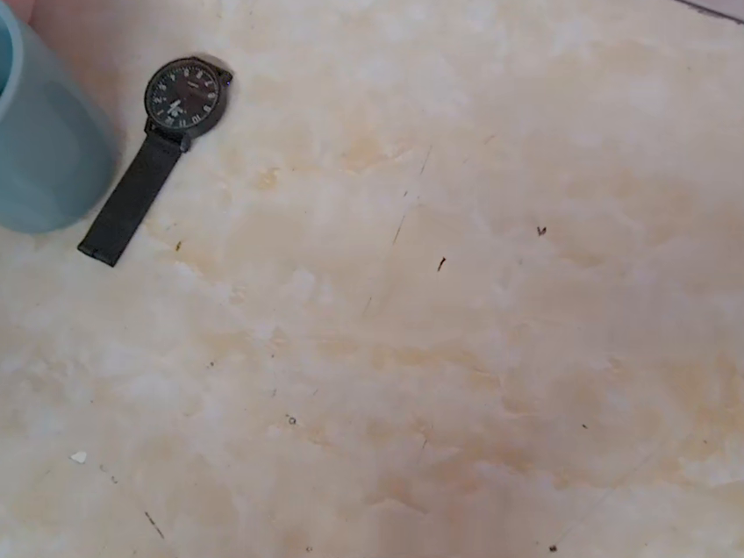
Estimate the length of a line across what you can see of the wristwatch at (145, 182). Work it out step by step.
Physical size ≈ 11.1 cm
Opposite edges: (107, 263), (204, 59)
Apparent size = √((204 - 107)² + (263 - 59)²) = 226 px
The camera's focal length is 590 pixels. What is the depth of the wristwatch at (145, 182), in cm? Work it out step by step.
Distance = focal length × physical size / apparent size = 590 × 11.1 / 226 = 29.0 cm
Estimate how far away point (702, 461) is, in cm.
24.3
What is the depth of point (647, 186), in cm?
27.2
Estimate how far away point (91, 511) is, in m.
0.265
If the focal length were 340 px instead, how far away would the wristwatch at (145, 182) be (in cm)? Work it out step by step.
Distance = focal length × physical size / apparent size = 340 × 11.1 / 226 = 16.7 cm
